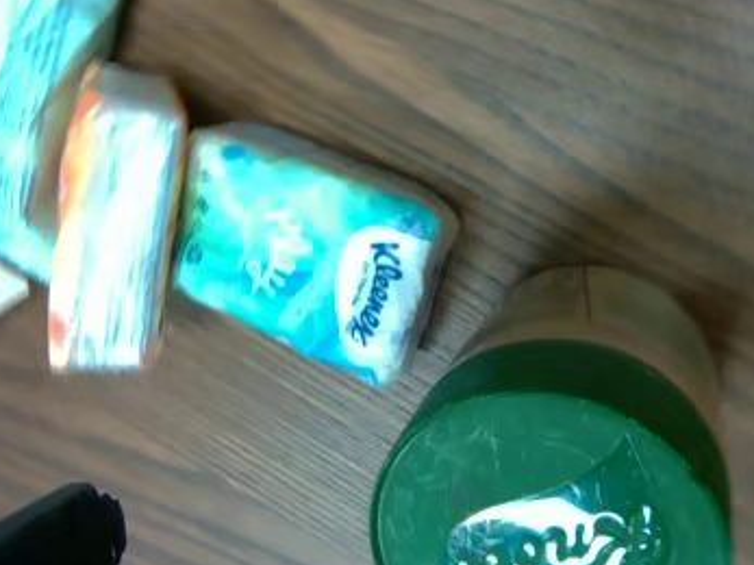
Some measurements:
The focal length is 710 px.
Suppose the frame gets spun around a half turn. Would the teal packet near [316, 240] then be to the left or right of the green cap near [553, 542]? right
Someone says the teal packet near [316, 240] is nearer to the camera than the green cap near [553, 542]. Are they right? no
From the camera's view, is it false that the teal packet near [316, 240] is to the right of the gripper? yes
